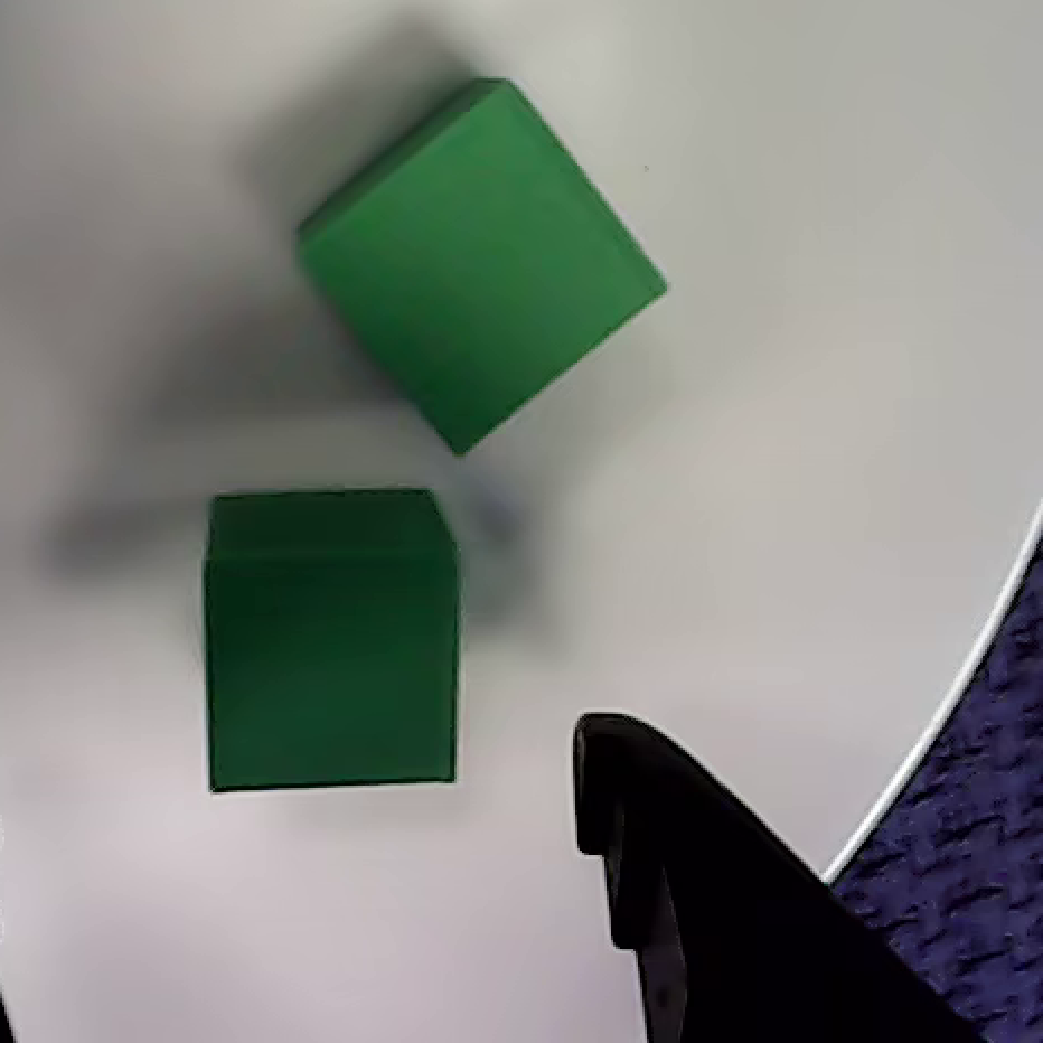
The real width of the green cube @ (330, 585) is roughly 2 cm.
